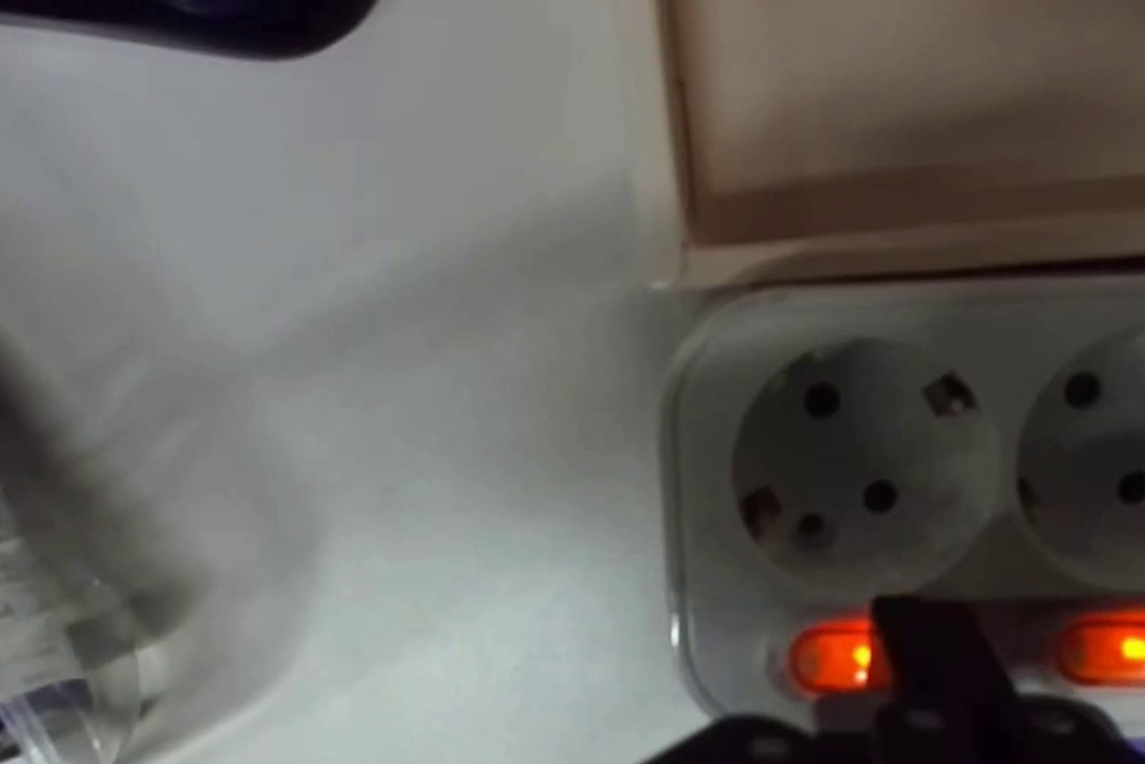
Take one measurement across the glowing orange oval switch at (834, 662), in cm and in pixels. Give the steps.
True span ≈ 1.2 cm
Opposite edges: (824, 620), (843, 694)
Span in the image = √((843 - 824)² + (694 - 620)²) = 76 px
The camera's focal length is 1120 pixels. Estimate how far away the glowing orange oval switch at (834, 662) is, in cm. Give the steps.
Distance from the camera = focal length × true span / span in the image = 1120 × 1.2 / 76 = 17.7 cm
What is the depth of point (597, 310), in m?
0.20
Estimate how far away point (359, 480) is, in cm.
21.0
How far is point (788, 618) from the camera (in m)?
0.17
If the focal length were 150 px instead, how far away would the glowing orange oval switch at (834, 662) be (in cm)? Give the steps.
Distance from the camera = focal length × true span / span in the image = 150 × 1.2 / 76 = 2.4 cm
